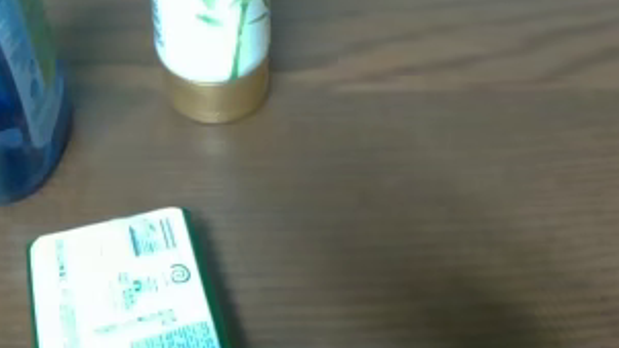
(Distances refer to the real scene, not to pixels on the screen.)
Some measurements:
A straight line from the point at (76, 154) to the point at (37, 11) would be 2.5 in long.
The distance from the point at (484, 224) to the point at (164, 95) is 5.9 in.
The camera is separated from the point at (76, 154) by 10.9 in.
